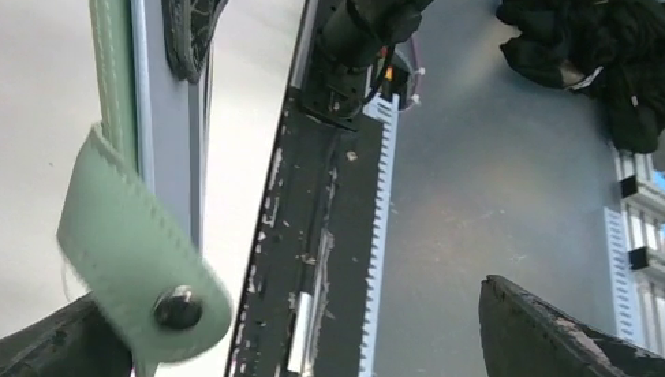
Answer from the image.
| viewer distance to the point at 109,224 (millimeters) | 107 |
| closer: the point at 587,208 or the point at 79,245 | point at 79,245 |
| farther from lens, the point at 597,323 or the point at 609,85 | point at 609,85 |
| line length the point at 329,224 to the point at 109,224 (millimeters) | 452 |
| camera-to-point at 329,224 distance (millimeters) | 556 |
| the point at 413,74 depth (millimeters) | 700 |
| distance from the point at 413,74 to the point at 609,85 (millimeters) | 354 |
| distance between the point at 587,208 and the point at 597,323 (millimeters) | 159 |
